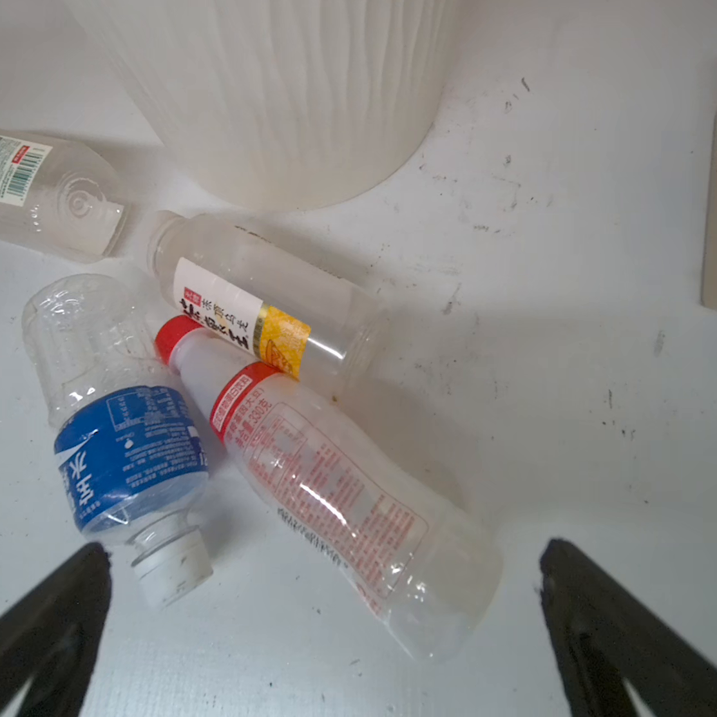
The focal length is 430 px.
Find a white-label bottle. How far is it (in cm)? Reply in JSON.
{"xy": [416, 555], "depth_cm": 16.7}
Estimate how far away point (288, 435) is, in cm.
19.6
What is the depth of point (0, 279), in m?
0.31
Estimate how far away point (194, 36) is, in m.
0.18
